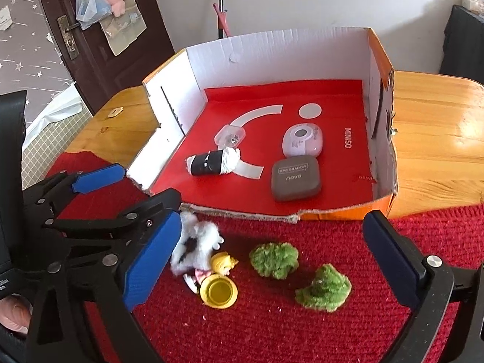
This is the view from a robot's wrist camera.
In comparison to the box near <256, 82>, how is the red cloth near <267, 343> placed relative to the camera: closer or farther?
closer
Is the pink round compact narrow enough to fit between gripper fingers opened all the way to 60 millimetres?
Yep
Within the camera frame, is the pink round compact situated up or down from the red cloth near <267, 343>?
up
